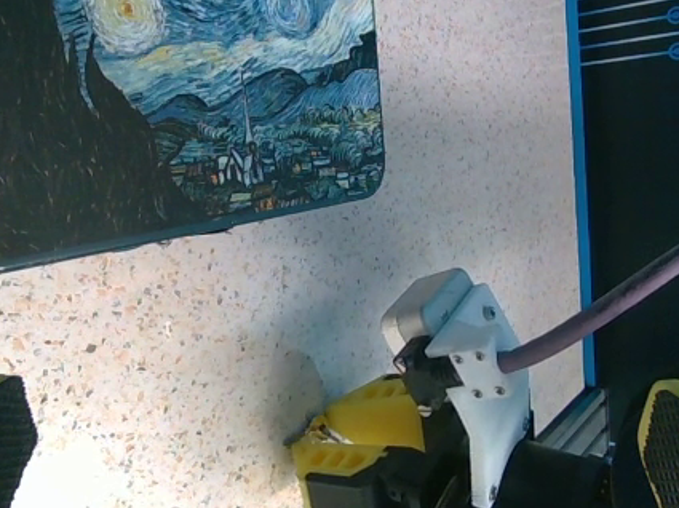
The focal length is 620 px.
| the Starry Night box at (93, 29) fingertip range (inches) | 4 |
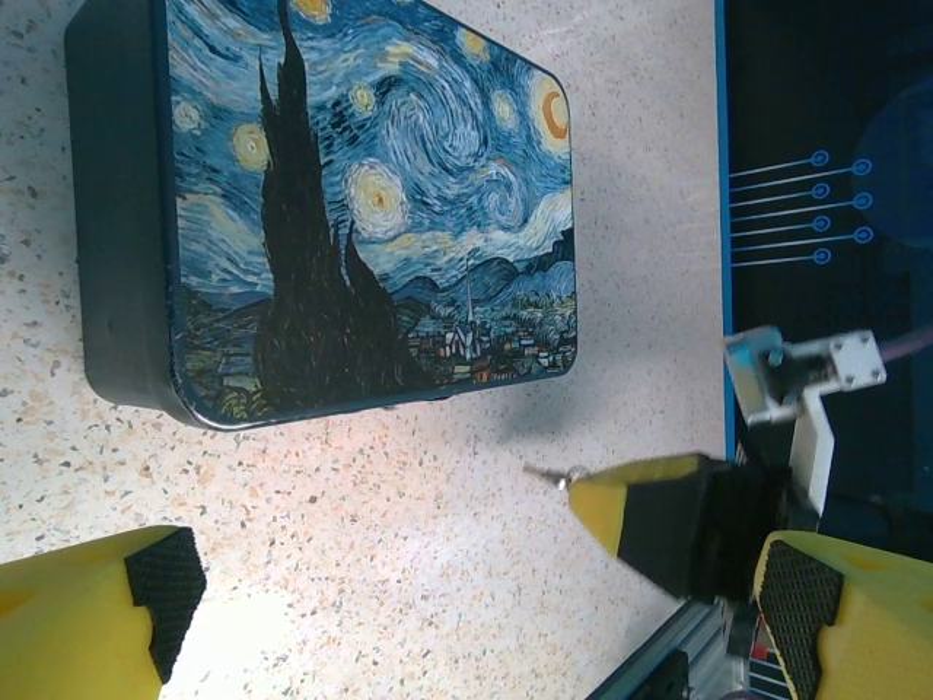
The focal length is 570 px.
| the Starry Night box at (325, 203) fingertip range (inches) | 4 |
